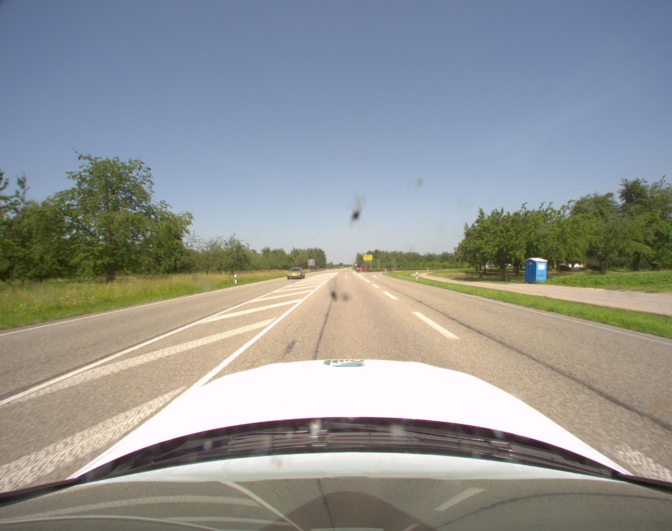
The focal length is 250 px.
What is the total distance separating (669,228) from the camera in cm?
3059

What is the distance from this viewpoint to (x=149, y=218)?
22.0 m

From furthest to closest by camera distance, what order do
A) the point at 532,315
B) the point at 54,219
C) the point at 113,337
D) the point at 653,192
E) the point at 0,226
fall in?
the point at 653,192, the point at 54,219, the point at 0,226, the point at 532,315, the point at 113,337

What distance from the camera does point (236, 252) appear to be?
136 feet

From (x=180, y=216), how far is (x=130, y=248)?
17.7 feet

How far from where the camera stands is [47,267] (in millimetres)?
18688

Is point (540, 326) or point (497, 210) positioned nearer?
point (540, 326)

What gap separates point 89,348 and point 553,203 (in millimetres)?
37720

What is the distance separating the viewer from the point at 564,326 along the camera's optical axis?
5897 millimetres

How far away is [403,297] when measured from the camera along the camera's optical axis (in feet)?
38.9

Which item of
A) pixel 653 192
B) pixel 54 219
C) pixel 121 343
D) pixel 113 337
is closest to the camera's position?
pixel 121 343

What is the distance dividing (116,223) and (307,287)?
47.7 feet

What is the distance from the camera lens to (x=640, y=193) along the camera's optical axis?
4051cm

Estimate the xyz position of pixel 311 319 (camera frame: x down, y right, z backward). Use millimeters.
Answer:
(1556, -836, -7113)

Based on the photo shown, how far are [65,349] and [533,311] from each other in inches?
458

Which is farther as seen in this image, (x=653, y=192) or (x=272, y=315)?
(x=653, y=192)

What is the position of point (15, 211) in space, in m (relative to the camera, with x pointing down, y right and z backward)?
(-3.92, -24.84, -19.23)

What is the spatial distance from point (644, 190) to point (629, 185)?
283cm

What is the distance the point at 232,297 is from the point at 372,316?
27.8 feet

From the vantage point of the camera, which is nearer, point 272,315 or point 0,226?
point 272,315

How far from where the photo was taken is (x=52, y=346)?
5043mm

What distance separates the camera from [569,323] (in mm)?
6157

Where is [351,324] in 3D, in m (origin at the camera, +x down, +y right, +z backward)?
(1.56, 0.28, -6.59)
